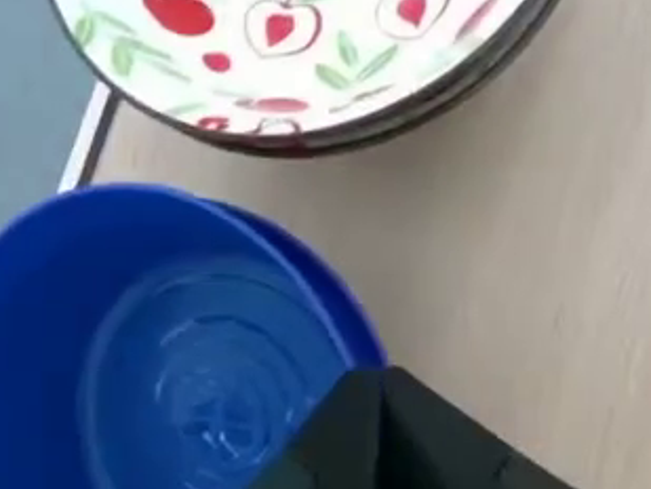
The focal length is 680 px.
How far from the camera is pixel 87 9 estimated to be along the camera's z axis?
0.506 ft

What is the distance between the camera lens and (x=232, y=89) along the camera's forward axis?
6.13 inches

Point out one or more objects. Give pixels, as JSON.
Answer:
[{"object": "blue mini bowl", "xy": [144, 374]}]

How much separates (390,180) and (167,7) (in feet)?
0.244

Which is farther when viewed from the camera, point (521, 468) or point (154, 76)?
point (154, 76)

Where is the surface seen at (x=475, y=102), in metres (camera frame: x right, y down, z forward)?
(0.041, -0.039, 0.192)

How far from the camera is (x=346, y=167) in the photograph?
0.199 metres

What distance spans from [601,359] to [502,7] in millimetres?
97

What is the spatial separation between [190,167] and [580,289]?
4.67 inches

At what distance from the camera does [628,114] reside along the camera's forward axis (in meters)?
0.182

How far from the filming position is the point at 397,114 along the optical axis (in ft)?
0.433

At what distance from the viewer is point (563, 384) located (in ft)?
0.583

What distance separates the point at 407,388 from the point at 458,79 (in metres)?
0.063

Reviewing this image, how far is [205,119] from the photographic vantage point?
13.9 centimetres

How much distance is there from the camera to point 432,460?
7.1 centimetres

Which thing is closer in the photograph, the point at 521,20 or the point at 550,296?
the point at 521,20

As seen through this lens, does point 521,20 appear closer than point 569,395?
Yes

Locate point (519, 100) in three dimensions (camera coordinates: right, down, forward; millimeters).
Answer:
(53, -39, 189)
